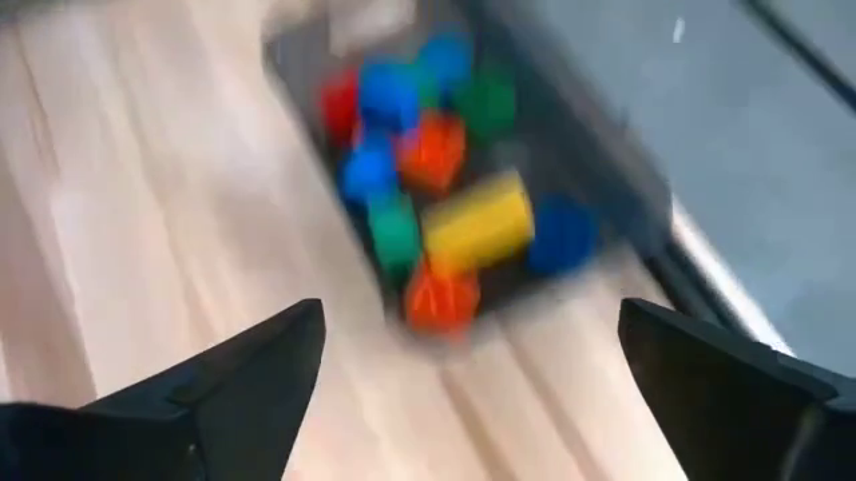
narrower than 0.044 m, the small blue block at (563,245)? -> yes
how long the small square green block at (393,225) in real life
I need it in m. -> About 0.044 m, I think.
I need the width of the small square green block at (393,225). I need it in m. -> Roughly 0.026 m.
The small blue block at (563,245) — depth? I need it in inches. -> I'd estimate 9.5 in.
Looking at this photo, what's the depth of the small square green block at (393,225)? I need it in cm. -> I'd say 23.6 cm.
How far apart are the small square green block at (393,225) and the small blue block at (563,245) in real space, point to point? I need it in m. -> That's roughly 0.095 m.
